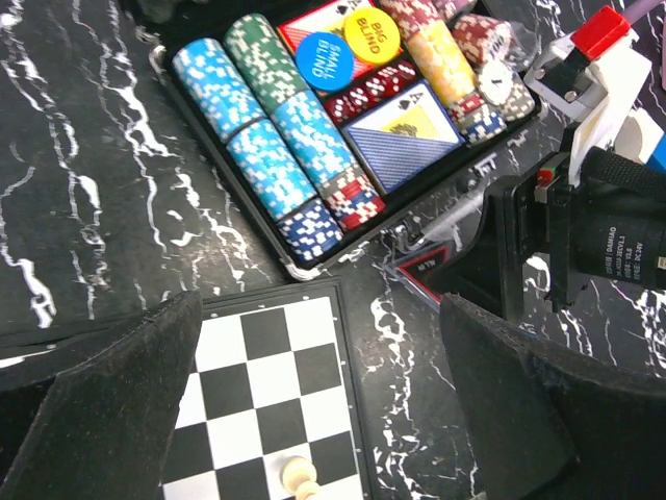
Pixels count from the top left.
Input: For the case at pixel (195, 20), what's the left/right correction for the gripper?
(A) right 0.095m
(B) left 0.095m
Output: B
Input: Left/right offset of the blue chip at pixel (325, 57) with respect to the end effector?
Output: right 0.001m
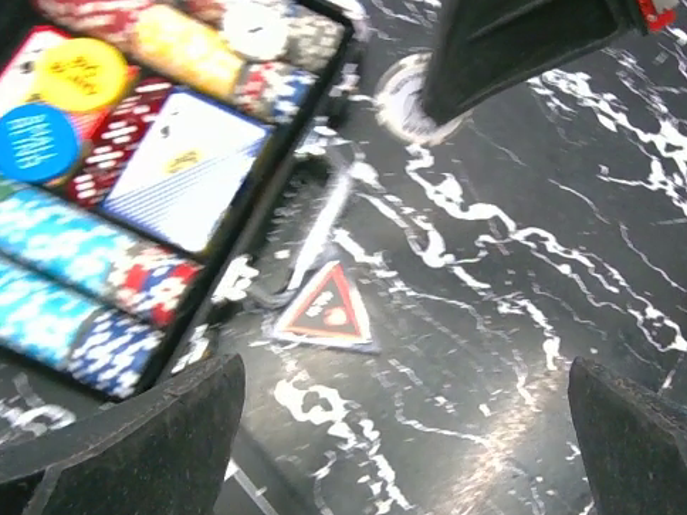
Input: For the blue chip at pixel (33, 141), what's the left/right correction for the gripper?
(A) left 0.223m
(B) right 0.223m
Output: A
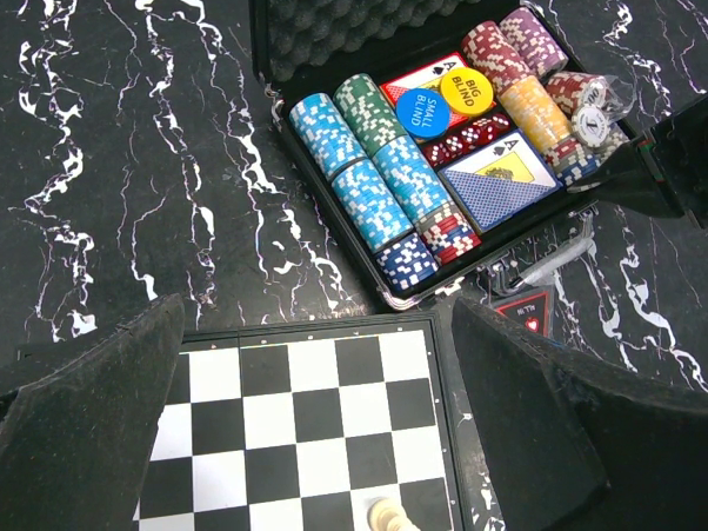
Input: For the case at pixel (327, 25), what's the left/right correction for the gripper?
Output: right 0.005m
